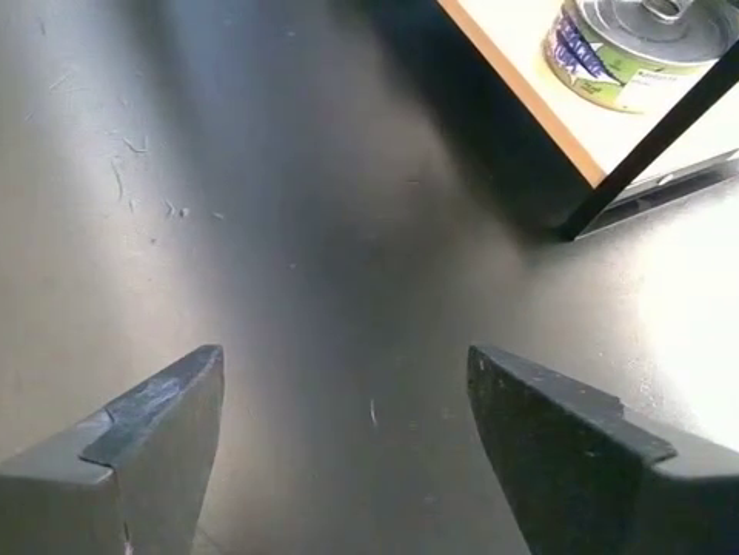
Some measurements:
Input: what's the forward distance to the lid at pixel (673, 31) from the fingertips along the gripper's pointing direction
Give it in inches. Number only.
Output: 7
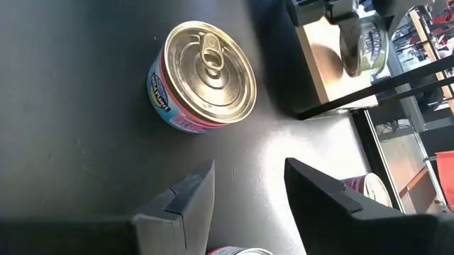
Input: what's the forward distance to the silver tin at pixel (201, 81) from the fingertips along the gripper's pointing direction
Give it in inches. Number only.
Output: 3
